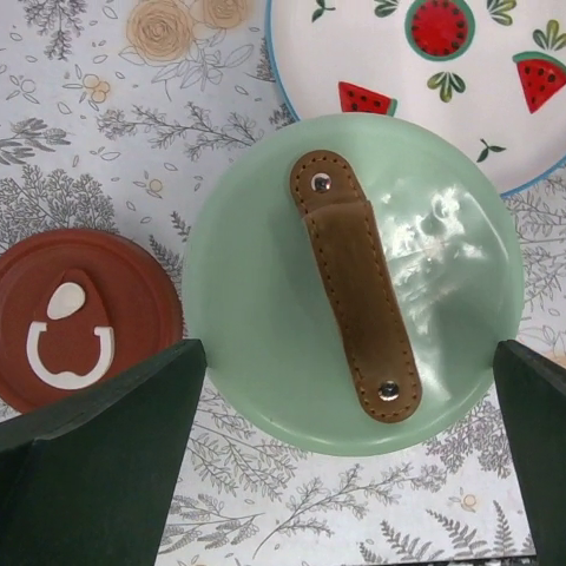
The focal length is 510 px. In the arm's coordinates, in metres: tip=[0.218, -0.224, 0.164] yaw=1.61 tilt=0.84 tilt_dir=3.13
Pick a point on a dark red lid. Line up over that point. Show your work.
Dark red lid: at (73, 320)
Where the gripper would land: (349, 352)
Gap right in the picture ≈ -0.149 m
Gap up in the picture ≈ -0.004 m
Picture right, in the arm's axes = (cos(yaw), sin(yaw)) = (cos(1.61), sin(1.61)) = (-0.039, 0.999)
Picture up, in the arm's axes = (-sin(yaw), cos(yaw)) = (-0.999, -0.039)
Move = gap right × picture right + gap up × picture up = -0.149 × (-0.039, 0.999) + (-0.004) × (-0.999, -0.039) = (0.010, -0.149) m
Target = tip + move = (0.218, -0.224) + (0.010, -0.149) = (0.228, -0.373) m
Distance to move = √(0.010² + (-0.149)²) = 0.149 m
Lined up to begin with (within 0.02 m)? 0.149 ≥ 0.02, so no
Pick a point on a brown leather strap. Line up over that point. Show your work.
Brown leather strap: at (356, 283)
Where the gripper would land: (349, 352)
Gap right in the picture ≈ 0.001 m
Gap up in the picture ≈ 0.021 m
Picture right, in the arm's axes = (cos(yaw), sin(yaw)) = (cos(1.61), sin(1.61)) = (-0.039, 0.999)
Picture up, in the arm's axes = (-sin(yaw), cos(yaw)) = (-0.999, -0.039)
Move = gap right × picture right + gap up × picture up = 0.001 × (-0.039, 0.999) + 0.021 × (-0.999, -0.039) = (-0.021, 0.000) m
Target = tip + move = (0.218, -0.224) + (-0.021, 0.000) = (0.197, -0.224) m
Distance to move = √((-0.021)² + 0.000²) = 0.021 m
Lined up to begin with (within 0.02 m)? 0.021 ≥ 0.02, so no
